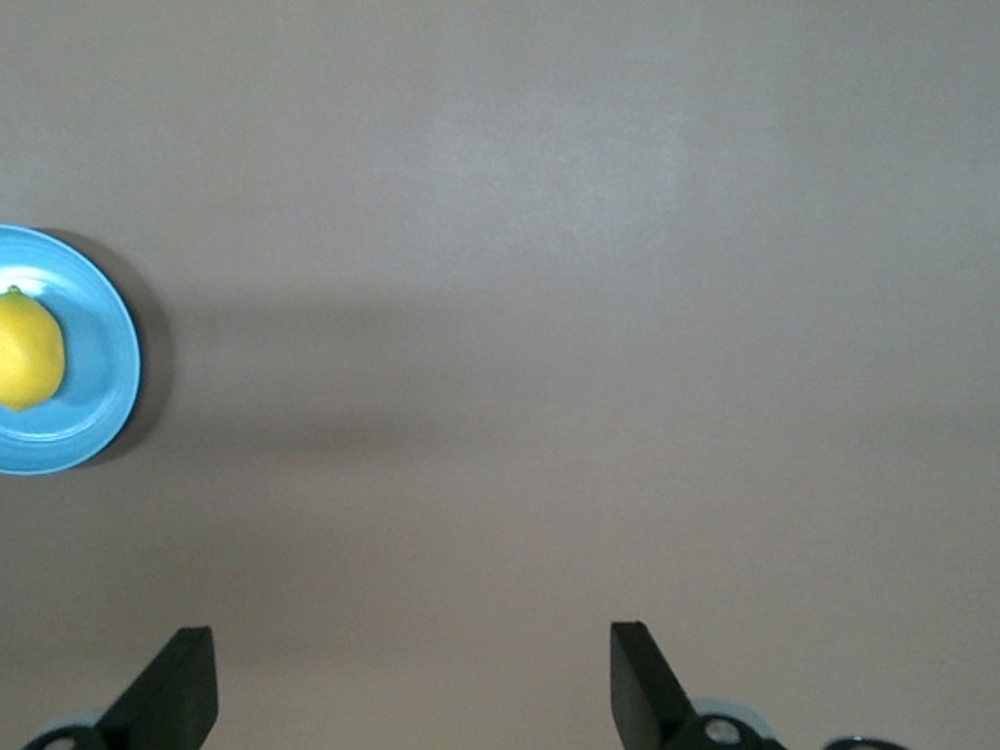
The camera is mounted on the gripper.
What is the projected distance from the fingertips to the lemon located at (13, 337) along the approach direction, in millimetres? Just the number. 324
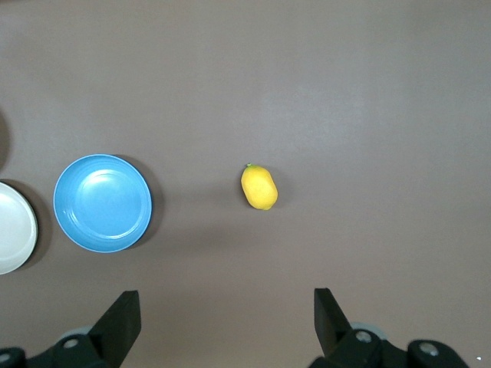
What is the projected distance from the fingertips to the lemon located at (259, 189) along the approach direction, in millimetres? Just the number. 368
